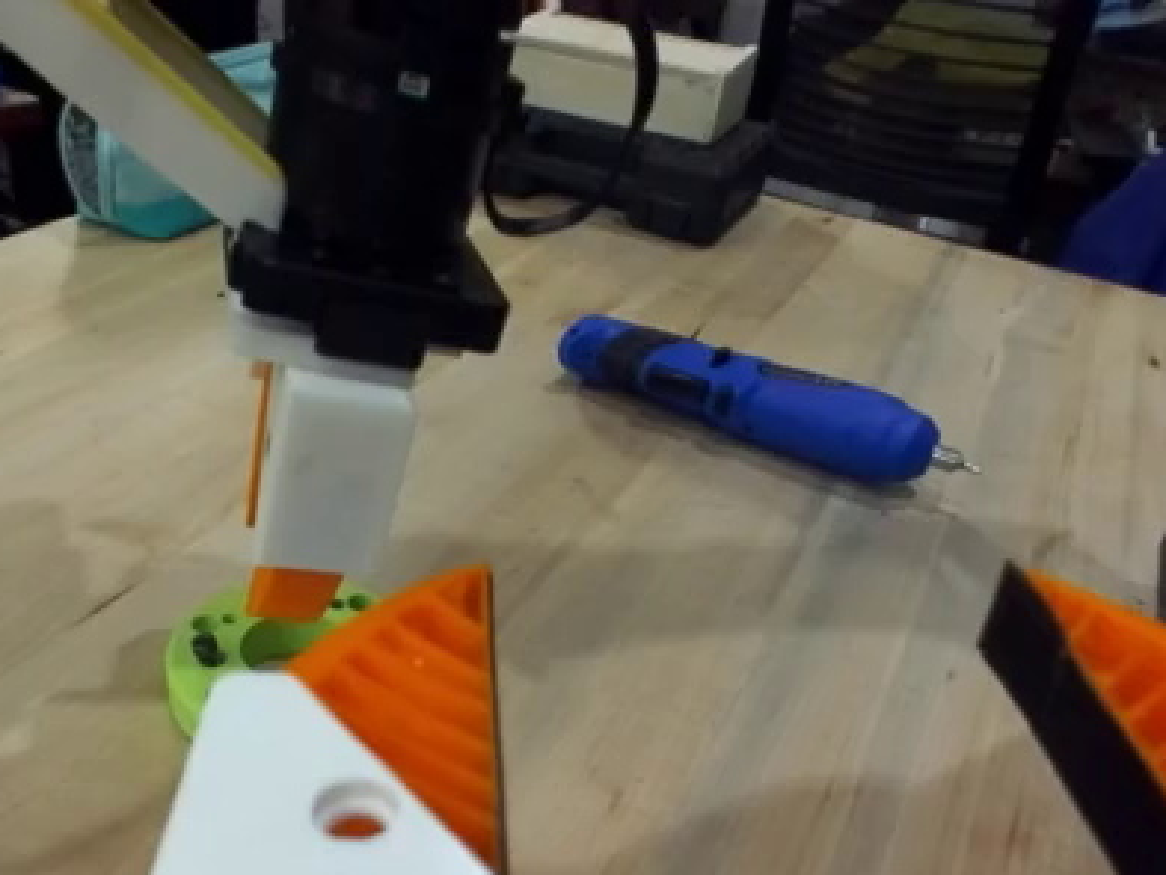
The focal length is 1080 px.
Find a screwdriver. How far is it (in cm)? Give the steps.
Position in the image: (758, 398)
Opposite edges: (564, 335), (933, 458)
Span in pixels = √((933 − 564)² + (458 − 335)²) = 389 px
Physical span ≈ 20.9 cm
Distance = focal length × physical span ÷ span in pixels = 1080 × 20.9 ÷ 389 = 58.0 cm
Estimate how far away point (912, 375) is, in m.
0.68
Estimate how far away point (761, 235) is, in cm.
87.0
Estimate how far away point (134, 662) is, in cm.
40.7
